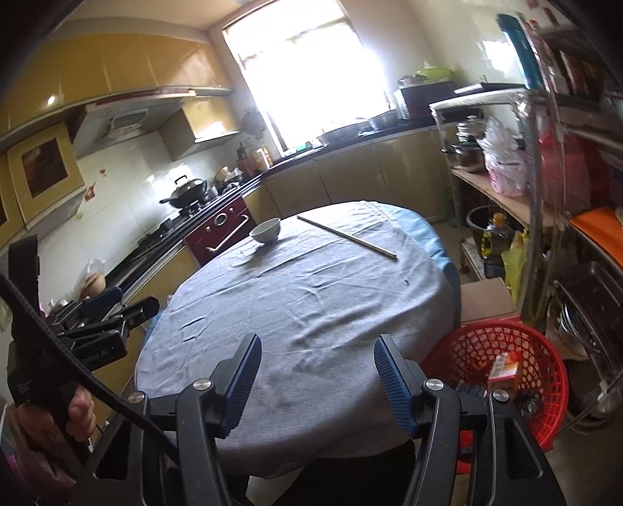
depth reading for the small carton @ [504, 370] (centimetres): 25
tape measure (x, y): Can't see any tape measure
